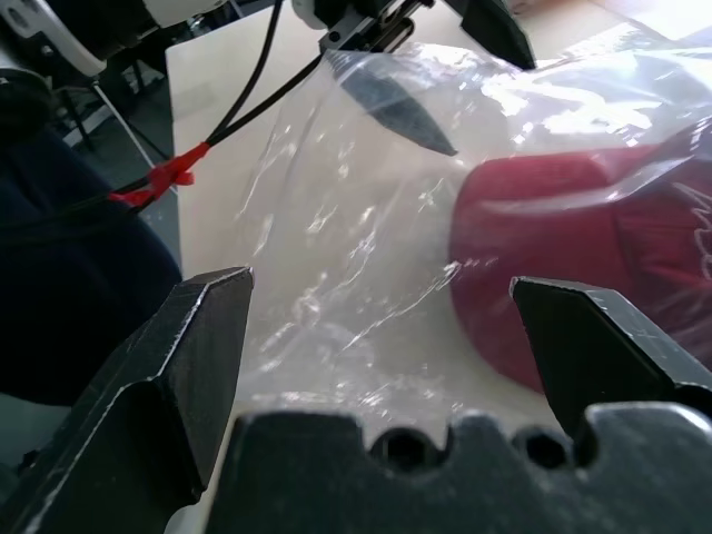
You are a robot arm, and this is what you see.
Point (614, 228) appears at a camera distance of 170 millimeters.
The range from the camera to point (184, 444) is 63 millimeters.
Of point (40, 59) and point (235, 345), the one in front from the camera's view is point (235, 345).
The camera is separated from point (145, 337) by 64 millimeters.
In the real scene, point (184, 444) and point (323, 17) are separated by 226 millimeters, point to point.
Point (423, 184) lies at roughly 268 millimeters from the camera.
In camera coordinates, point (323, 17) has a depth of 227 millimeters.
